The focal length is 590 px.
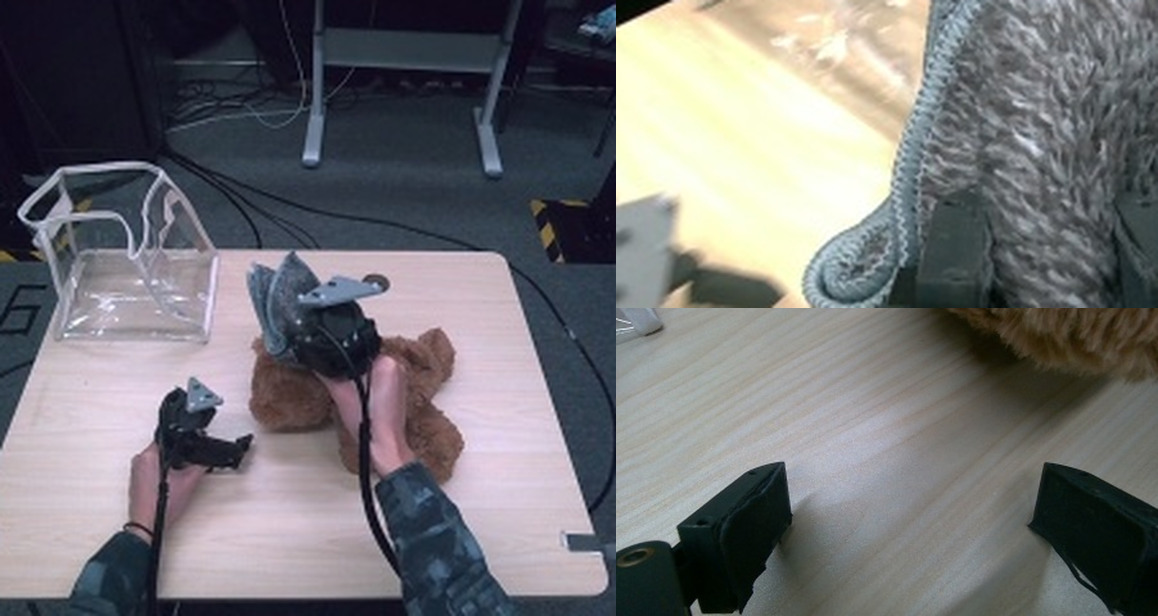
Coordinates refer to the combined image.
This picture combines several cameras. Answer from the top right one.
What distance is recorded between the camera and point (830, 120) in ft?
1.334

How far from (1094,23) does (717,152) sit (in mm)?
333

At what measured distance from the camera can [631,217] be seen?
0.202 meters

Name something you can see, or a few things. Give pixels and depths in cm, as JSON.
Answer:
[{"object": "fuzzy grey cloth", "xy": [1137, 77], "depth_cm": 9.4}]

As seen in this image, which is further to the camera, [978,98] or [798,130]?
[798,130]

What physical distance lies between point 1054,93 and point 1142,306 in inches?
1.39

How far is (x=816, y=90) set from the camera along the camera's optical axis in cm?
42.6

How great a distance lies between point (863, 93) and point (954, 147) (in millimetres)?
326

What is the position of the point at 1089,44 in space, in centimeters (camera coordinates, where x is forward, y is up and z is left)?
(9.0, 1.7, -3.2)

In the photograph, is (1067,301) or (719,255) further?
(719,255)

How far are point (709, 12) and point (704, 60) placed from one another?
59 millimetres

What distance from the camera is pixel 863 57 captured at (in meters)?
0.447

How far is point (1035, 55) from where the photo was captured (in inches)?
3.55

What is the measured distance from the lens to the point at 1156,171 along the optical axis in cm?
10.4

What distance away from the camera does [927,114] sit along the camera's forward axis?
0.105m

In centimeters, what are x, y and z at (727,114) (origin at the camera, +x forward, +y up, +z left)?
(41.5, 2.5, 10.2)

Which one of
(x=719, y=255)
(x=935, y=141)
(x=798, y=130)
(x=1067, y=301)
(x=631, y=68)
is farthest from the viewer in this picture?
(x=631, y=68)

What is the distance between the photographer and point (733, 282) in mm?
297
